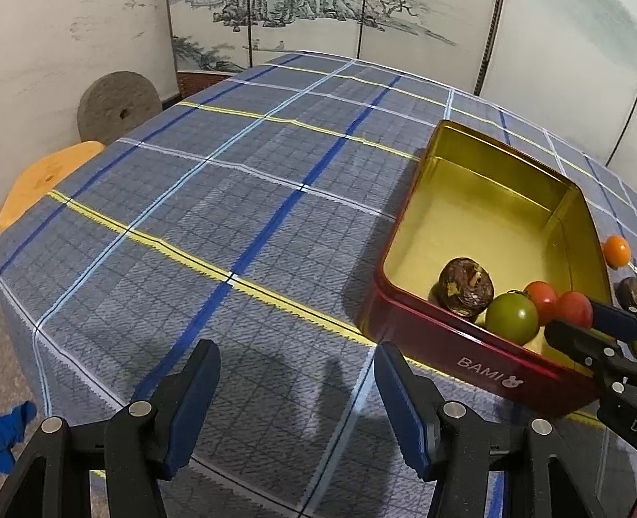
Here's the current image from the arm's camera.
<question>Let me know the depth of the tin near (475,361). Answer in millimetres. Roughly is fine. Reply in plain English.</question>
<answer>About 150 mm.</answer>
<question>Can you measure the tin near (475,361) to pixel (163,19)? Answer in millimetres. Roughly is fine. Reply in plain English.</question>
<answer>I get 1832 mm.</answer>
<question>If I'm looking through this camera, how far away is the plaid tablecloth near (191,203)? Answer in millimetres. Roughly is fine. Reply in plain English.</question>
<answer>It's 245 mm away.</answer>
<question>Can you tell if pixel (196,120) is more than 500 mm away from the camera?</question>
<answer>no</answer>
